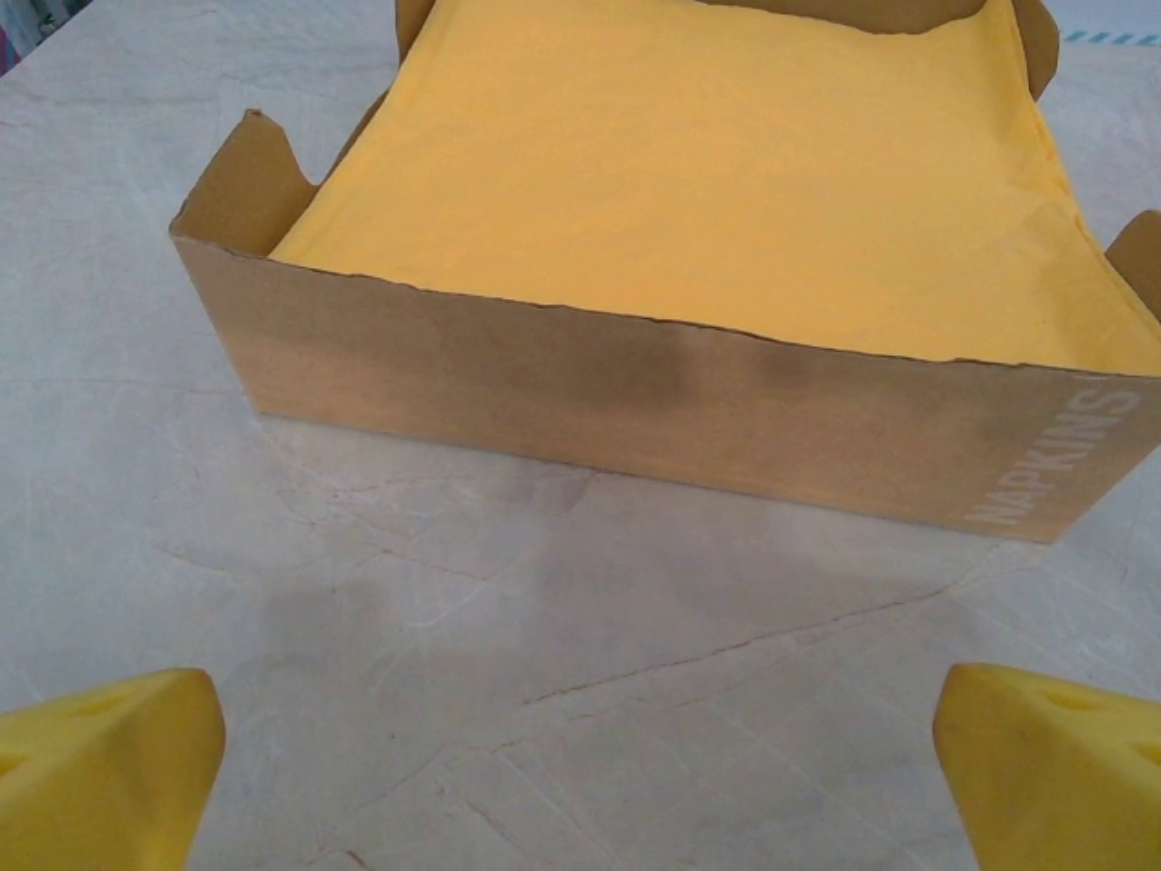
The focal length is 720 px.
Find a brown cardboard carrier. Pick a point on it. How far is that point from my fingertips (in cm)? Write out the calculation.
Where the fingertips would meet: pixel (576, 707), depth ≈ 9.3 cm
Brown cardboard carrier: pixel (993, 449), depth ≈ 14.7 cm
Ahead = object depth - fingertip depth = 14.7 - 9.3 = 5.4 cm
Right of the fingertips ≈ 8.7 cm
Down from the fingertips ≈ -3.3 cm
Straight-line distance = sqrt(ahead^2 + right^2 + down^2) = sqrt(5.4^2 + 8.7^2 + (-3.3)^2) = 10.8 cm
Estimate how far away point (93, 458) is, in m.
0.179
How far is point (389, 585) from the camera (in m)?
0.160
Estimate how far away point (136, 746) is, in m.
0.077
